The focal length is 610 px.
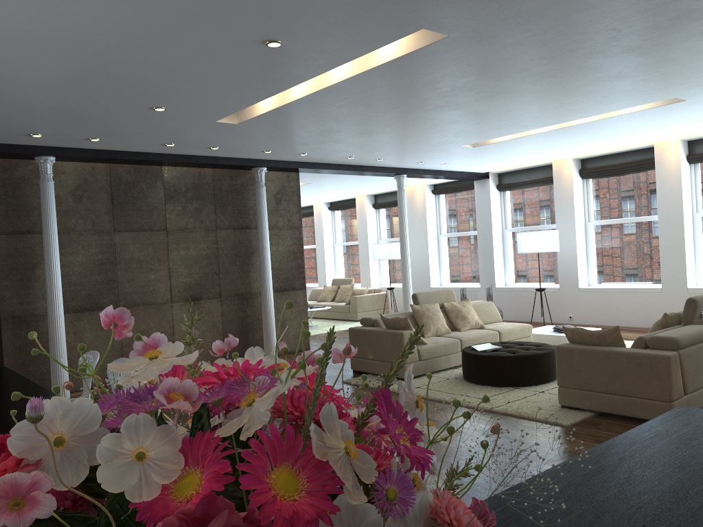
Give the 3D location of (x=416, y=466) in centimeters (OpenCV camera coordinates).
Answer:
(5, 15, 44)

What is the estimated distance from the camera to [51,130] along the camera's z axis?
6310mm

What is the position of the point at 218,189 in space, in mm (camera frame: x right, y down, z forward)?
(-1955, -1086, 8959)

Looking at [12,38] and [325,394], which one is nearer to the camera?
[325,394]

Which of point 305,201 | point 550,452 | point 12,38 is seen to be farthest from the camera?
point 305,201

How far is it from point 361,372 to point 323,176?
15.6 ft

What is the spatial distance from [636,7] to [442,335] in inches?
192

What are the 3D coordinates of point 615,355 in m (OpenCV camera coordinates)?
(2.20, 0.77, 5.07)

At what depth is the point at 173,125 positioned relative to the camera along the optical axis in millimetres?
6428

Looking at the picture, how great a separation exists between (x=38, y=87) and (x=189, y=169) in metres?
3.84

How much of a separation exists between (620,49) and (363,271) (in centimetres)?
1105

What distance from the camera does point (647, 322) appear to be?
33.0 ft

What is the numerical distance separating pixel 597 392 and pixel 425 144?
4458 mm

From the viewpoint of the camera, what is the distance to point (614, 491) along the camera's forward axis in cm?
140

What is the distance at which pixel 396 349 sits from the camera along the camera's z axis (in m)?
7.11

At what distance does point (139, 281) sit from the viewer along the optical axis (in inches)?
322

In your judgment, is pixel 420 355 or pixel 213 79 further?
pixel 420 355

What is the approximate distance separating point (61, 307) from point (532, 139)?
6.61 meters

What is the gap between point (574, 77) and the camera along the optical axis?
5.50 meters

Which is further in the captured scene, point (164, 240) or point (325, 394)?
point (164, 240)

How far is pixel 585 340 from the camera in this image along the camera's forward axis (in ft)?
17.6

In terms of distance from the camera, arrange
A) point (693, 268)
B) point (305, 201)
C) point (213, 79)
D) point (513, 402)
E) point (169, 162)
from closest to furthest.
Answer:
point (213, 79) < point (513, 402) < point (169, 162) < point (693, 268) < point (305, 201)

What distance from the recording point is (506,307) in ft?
40.0
